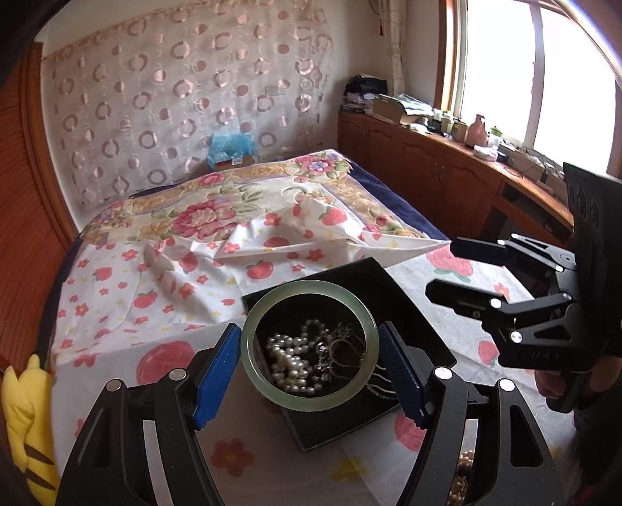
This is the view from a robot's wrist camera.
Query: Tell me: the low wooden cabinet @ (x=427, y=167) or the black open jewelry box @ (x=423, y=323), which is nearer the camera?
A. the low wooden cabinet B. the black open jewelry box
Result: B
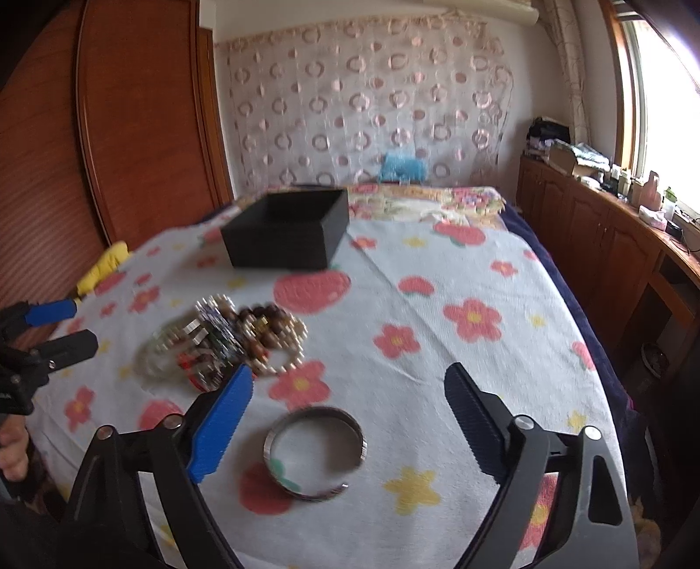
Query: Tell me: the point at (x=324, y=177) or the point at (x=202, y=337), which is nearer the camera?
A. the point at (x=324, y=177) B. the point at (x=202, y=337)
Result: B
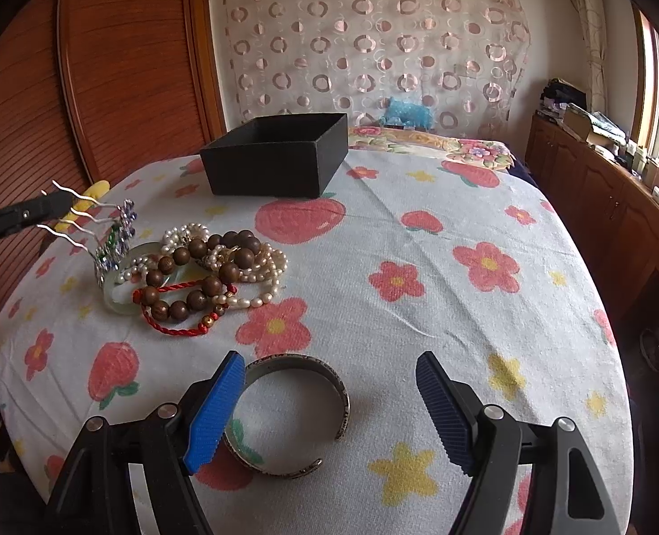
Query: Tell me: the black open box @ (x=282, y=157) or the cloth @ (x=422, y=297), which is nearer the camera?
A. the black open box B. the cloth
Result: B
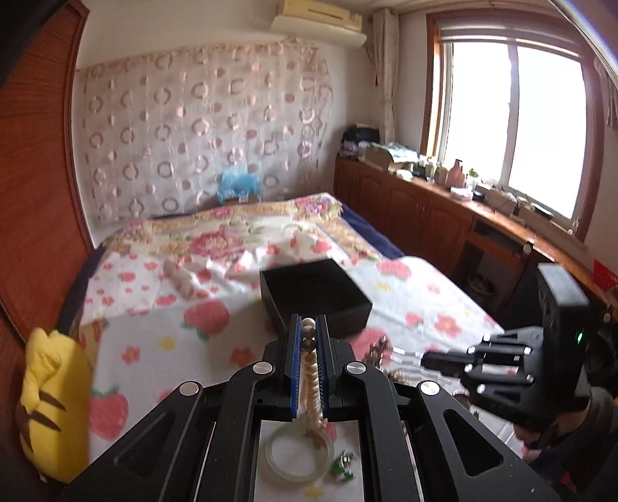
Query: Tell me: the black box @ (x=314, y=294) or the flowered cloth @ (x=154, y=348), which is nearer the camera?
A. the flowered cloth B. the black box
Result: A
